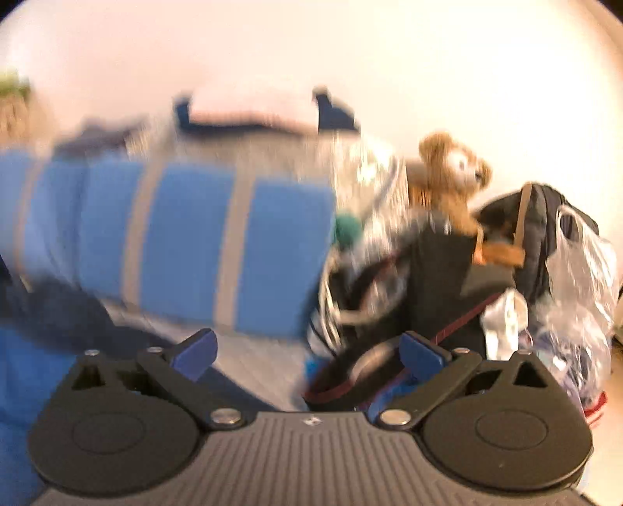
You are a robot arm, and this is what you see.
From the lens, the spot at pixel x=168, y=229 is about 52 cm away.
The Euclidean distance from the spot at pixel x=167, y=266 to the spot at pixel x=168, y=229 measures 7 cm.
The estimated depth of the spot at pixel x=167, y=266 from the camera is 53 cm.
